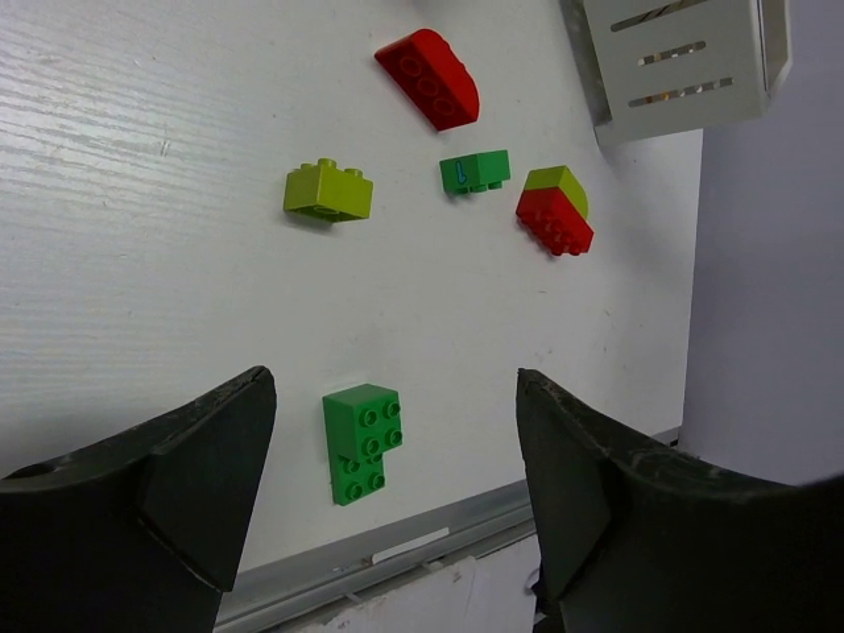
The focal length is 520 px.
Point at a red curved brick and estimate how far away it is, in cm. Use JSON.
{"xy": [420, 62], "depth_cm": 28.7}
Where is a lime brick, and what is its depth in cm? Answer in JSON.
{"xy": [330, 194], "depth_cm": 24.6}
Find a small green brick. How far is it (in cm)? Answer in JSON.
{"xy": [361, 414], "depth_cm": 27.0}
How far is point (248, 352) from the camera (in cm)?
25.6
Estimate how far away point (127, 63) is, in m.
0.210
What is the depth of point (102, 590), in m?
0.070
